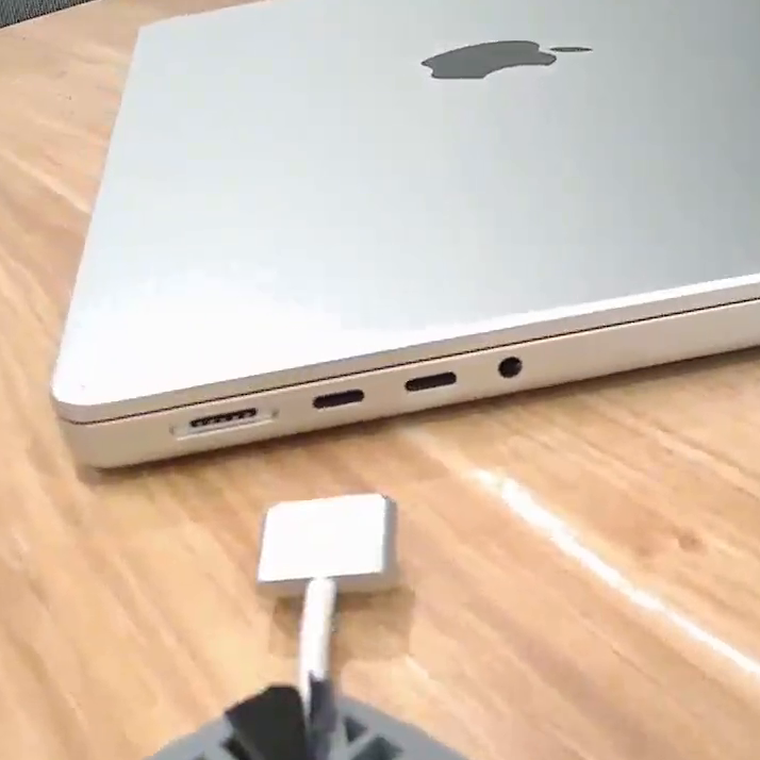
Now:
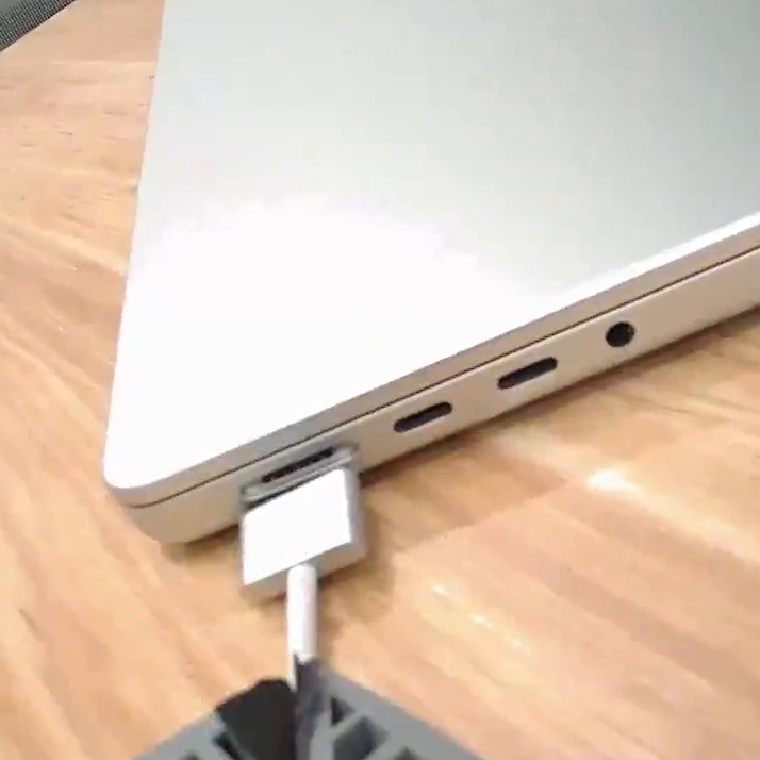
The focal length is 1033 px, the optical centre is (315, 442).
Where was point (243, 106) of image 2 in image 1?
[210, 105]
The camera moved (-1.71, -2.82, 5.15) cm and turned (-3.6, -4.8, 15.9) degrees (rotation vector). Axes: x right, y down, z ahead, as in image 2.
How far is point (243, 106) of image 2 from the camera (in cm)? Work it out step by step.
In image 1: (210, 105)
Lens distortion: small
With the camera's turn undone = (210, 105) rotated by (3.6, 4.8, -15.9) degrees = (196, 66)
Parallax in x = 196 − 243 = -47 px
Pixels from centre = 196 − 315 = -119 px
Depth = (focal length × move right − pixels from centre × move ahead) ÷ parallax = (1033 × (-1.71) − (-119) × 5.15) ÷ (-47) = (-1766.43 − (-612.85)) ÷ (-47) = -1153.58 ÷ (-47) = 24.5 cm
